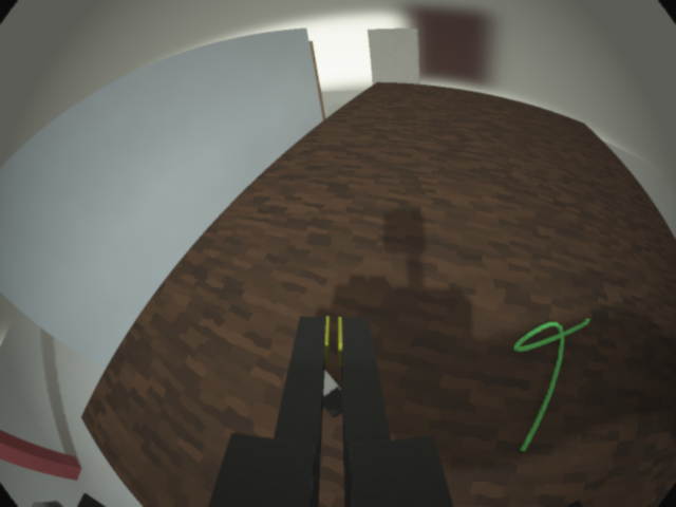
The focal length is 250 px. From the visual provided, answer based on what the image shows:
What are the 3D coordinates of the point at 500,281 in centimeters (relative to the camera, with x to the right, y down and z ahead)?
(15.5, 2.7, 20.8)

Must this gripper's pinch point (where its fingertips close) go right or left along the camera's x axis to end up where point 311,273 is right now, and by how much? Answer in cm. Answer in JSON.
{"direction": "left", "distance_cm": 2.4}

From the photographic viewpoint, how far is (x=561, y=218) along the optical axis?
0.25m

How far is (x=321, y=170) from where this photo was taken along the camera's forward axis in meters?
0.38

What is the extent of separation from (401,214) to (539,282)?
0.17m

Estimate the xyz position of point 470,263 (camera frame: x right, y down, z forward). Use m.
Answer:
(0.131, 0.010, 0.227)

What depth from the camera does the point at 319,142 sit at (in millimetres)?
454

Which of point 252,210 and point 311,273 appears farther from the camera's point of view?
point 252,210

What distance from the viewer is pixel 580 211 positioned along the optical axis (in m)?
0.25

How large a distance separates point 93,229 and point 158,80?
0.34 m

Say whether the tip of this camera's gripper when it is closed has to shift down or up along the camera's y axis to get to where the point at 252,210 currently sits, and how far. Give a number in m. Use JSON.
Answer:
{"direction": "up", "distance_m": 0.093}

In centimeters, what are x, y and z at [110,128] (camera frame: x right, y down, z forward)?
(-43.7, -24.0, 30.4)

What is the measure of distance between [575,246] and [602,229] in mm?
97

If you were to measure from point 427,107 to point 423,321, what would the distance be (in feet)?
1.94

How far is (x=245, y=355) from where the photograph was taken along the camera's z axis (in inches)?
7.64

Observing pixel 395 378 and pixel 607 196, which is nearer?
pixel 395 378

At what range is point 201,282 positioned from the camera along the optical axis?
0.836 feet

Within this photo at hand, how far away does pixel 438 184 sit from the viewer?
31.9cm

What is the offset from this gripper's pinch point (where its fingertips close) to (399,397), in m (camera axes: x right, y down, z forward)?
(0.046, 0.068, 0.042)

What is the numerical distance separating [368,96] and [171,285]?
71.9 cm

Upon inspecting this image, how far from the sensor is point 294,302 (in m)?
0.23

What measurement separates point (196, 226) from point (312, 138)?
37.5 centimetres

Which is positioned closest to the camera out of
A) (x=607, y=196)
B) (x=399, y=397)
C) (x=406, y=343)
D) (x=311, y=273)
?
(x=399, y=397)

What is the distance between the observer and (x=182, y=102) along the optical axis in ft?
1.44

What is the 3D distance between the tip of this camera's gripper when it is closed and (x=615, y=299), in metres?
0.32

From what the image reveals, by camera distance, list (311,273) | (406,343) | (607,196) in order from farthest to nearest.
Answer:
(607,196) > (311,273) > (406,343)

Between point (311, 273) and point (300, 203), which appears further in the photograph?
point (300, 203)
